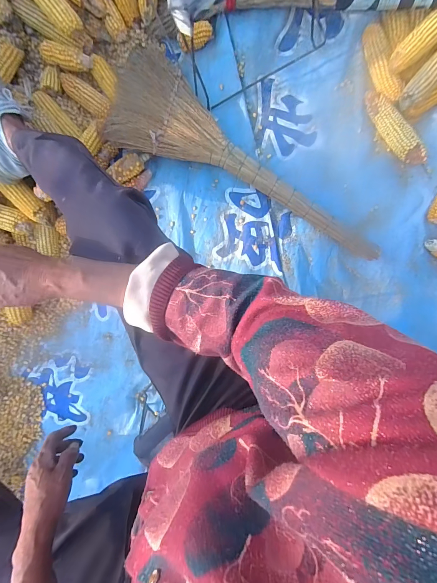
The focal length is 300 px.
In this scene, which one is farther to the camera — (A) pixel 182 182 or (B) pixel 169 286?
(A) pixel 182 182

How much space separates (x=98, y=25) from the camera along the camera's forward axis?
646 mm

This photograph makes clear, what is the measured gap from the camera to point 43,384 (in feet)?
2.42

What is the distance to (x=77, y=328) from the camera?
0.74 meters

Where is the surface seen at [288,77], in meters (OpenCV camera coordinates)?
(0.154, -0.468, 0.660)

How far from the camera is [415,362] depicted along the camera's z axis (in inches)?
7.14

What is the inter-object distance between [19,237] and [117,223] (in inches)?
18.24

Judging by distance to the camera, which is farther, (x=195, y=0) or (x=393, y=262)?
(x=393, y=262)

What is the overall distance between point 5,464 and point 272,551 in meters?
0.84

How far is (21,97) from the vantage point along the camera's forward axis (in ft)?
2.11

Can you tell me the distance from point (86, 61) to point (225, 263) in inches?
19.97

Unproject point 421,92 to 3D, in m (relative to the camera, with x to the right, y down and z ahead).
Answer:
(0.408, -0.402, 0.610)

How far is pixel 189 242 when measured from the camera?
2.264 feet

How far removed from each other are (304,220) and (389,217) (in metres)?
0.19

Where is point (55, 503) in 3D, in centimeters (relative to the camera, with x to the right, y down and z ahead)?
(-19.7, 25.5, 36.4)

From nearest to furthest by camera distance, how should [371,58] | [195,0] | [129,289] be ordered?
[129,289] → [195,0] → [371,58]

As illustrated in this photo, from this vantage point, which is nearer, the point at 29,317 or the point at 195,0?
the point at 195,0

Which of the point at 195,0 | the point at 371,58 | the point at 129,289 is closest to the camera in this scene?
the point at 129,289

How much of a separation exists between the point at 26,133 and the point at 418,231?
80.0 cm

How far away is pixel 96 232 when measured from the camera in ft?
1.09

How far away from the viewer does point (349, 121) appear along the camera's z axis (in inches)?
26.23

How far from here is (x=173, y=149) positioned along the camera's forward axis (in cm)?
61.0

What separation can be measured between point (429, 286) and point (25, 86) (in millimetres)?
1019
